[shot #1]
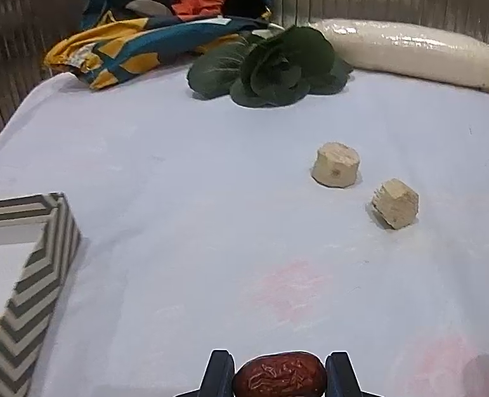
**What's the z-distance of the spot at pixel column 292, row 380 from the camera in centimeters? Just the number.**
10.2

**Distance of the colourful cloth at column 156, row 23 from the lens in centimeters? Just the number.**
47.1

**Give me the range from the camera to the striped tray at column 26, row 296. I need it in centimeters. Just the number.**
16.7

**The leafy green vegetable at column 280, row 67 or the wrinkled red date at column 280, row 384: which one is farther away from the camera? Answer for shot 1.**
leafy green vegetable

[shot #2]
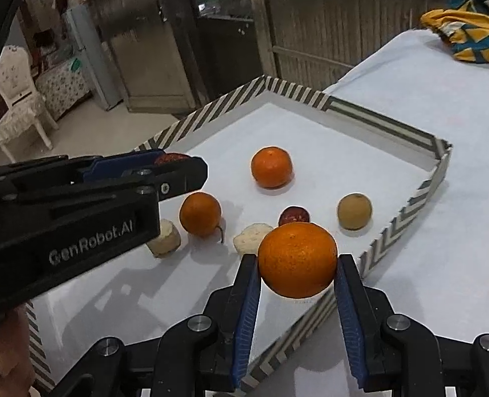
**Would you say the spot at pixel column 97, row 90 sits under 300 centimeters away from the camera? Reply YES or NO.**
YES

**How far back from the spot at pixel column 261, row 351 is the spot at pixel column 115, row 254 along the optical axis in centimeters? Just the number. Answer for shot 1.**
5.8

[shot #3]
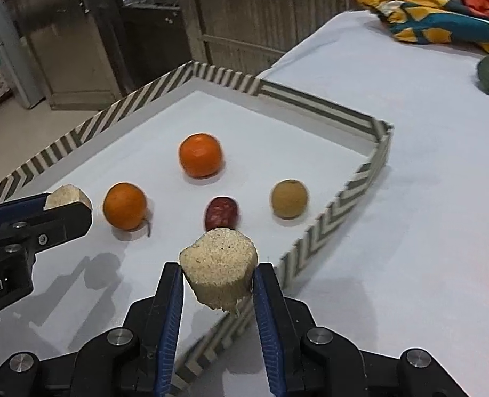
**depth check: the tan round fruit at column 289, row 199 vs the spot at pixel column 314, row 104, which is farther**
spot at pixel column 314, row 104

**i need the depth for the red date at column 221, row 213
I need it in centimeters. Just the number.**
20.5

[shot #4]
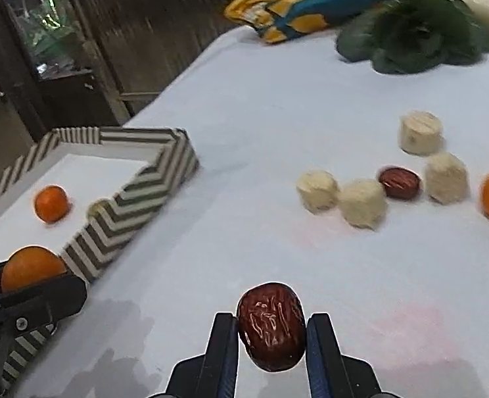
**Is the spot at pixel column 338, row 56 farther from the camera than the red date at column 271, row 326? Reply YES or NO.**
YES

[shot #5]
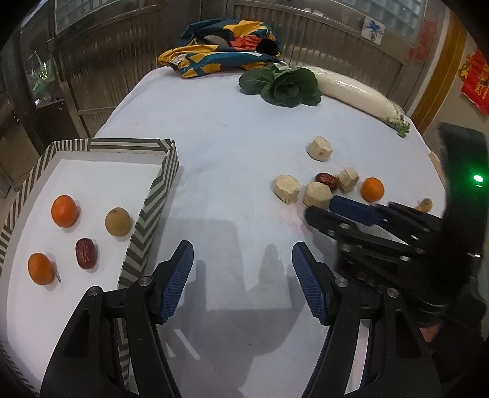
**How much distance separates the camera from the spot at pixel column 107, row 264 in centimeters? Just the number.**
13.0

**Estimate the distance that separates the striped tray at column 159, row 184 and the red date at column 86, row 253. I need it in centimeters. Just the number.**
9.3

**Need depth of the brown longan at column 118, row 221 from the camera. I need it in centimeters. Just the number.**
13.4

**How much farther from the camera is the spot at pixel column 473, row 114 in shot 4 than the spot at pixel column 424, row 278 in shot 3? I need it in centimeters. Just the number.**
11.4

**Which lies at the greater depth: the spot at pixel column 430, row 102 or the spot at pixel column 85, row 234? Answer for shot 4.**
spot at pixel column 430, row 102

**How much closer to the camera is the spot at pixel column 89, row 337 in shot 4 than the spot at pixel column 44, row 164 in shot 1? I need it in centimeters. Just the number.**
9.4

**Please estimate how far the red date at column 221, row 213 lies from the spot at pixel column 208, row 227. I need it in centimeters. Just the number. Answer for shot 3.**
1.2

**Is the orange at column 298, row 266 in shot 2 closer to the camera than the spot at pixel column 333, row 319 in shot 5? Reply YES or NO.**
NO

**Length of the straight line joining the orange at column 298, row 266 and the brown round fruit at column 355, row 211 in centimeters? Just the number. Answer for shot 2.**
10.4

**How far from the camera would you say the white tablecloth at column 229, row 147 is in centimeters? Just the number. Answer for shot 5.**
22.6

